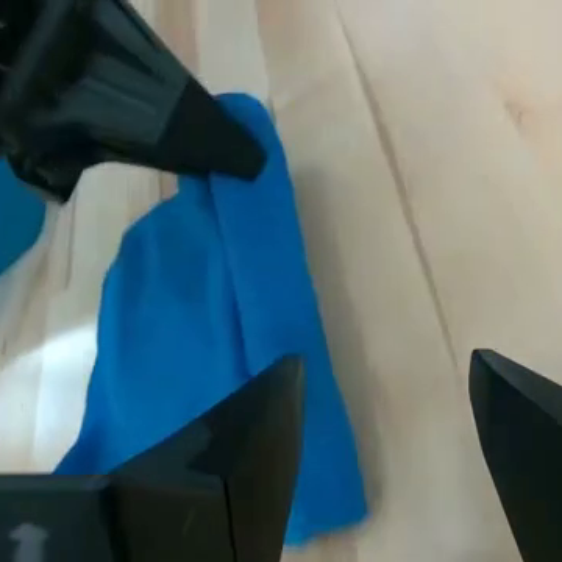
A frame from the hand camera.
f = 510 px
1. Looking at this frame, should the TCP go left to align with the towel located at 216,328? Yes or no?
yes
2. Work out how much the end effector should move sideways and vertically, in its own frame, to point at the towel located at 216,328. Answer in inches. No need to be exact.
left 2 / down 1
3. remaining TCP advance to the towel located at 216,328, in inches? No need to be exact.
3
